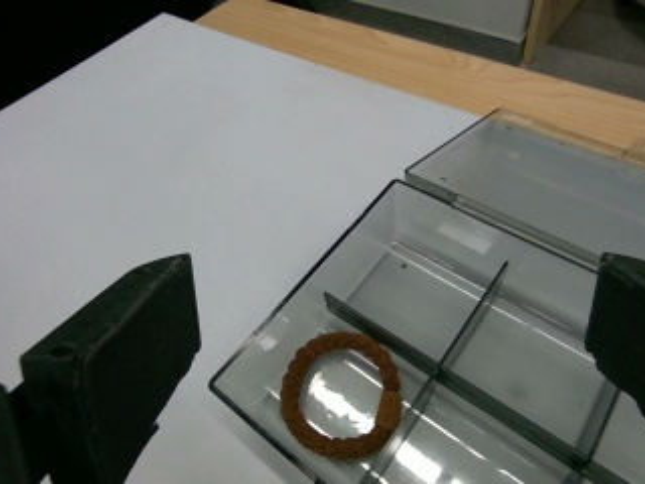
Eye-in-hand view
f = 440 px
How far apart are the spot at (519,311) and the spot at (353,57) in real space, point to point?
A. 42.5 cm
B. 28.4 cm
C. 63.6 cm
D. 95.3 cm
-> B.
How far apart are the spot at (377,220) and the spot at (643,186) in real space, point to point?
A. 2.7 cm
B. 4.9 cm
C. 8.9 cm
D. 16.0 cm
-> D.
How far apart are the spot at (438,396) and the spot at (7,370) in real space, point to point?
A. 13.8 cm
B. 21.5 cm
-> B.
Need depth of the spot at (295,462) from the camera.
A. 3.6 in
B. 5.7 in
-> B.
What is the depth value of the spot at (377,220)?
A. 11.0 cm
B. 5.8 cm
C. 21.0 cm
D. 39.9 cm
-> C.
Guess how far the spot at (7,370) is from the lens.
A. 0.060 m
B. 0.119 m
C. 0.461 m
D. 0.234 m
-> D.
